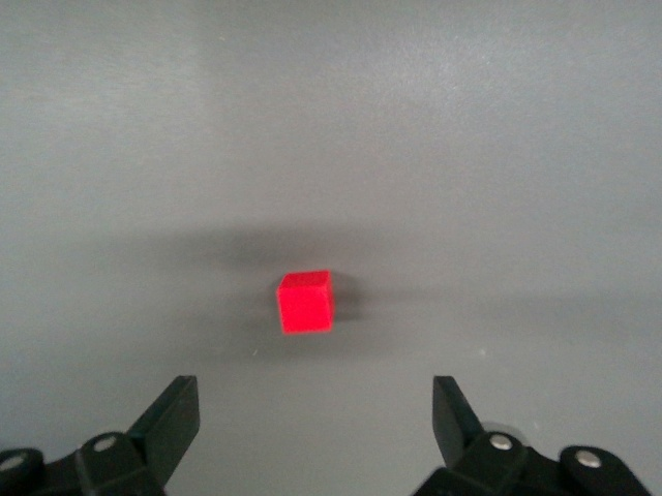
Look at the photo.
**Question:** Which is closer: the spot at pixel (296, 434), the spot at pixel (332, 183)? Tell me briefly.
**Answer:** The spot at pixel (332, 183).

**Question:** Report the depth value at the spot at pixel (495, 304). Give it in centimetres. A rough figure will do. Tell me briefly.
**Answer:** Close to 32 cm.

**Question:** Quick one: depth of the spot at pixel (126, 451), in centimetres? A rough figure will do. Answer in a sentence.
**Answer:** It's 10 cm away.

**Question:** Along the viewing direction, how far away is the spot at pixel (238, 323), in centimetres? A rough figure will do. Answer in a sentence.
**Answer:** The depth is 33 cm.

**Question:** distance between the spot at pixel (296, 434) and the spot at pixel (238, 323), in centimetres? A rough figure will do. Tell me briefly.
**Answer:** About 12 cm, straight-line.

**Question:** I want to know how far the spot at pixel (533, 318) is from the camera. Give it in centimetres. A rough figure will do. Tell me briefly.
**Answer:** 32 cm or so.

